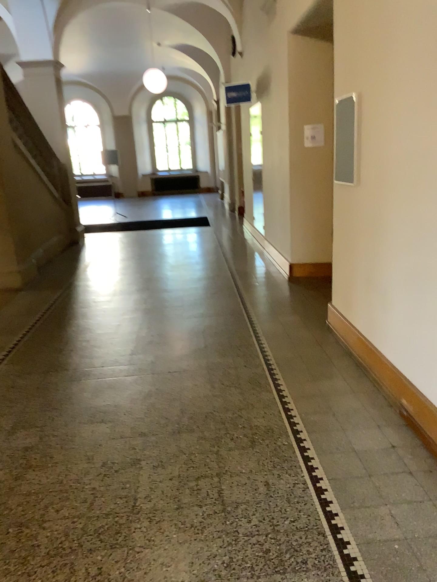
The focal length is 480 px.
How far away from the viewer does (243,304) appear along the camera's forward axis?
194 inches

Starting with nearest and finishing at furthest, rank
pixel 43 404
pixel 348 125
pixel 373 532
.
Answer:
pixel 373 532 < pixel 43 404 < pixel 348 125

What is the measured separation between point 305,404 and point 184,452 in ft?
2.73

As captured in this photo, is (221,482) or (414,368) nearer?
(221,482)

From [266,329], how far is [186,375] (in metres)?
1.03

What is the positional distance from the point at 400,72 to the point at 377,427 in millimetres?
1891

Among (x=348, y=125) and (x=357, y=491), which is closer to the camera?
(x=357, y=491)

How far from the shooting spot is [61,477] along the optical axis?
240 cm

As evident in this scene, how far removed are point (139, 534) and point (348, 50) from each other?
3.21 m

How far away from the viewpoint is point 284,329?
420cm

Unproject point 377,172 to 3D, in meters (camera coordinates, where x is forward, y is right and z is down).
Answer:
(2.94, 0.98, -0.68)

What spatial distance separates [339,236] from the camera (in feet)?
12.0

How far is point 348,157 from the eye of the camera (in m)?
3.39

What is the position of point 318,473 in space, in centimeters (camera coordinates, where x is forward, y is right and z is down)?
(232, 48, 90)

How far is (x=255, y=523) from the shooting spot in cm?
202

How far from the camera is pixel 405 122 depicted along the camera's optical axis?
98.6 inches

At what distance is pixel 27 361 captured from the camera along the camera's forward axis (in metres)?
3.85

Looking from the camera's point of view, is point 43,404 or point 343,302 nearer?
point 43,404

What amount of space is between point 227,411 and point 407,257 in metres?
1.37

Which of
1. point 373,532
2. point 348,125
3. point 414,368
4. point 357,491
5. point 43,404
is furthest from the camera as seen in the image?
point 348,125

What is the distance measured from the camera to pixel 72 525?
208 centimetres

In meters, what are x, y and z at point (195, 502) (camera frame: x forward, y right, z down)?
(2.17, -0.10, 0.98)

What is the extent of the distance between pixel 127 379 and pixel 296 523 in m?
1.75
